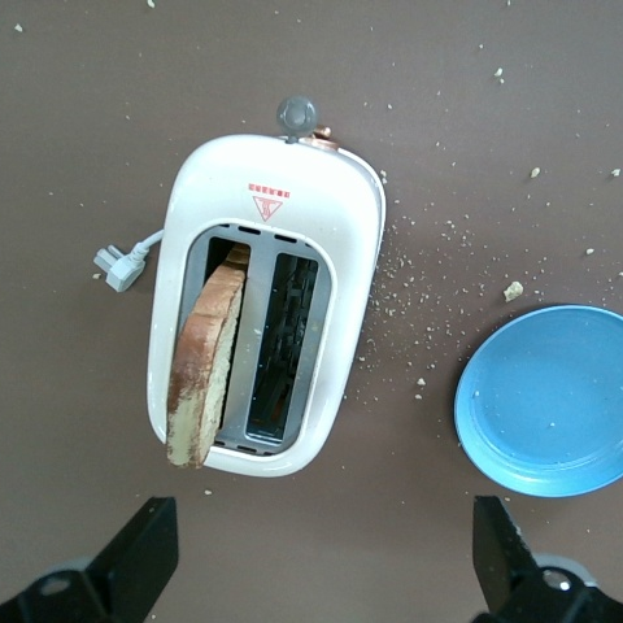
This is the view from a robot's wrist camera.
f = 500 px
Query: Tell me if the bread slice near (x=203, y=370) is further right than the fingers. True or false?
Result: false
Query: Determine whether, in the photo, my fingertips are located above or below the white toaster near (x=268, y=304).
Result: below
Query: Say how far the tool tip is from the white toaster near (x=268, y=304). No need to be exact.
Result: ~17 centimetres
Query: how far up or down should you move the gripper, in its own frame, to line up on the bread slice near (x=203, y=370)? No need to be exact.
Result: up by 3 centimetres
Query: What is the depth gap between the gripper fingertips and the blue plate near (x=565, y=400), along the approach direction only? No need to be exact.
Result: ~32 centimetres
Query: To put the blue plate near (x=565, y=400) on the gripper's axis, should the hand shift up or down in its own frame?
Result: down
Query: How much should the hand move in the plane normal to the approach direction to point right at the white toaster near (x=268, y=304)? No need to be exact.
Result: left by 5 centimetres; up by 6 centimetres
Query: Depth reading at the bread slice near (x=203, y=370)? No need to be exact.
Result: ~25 centimetres
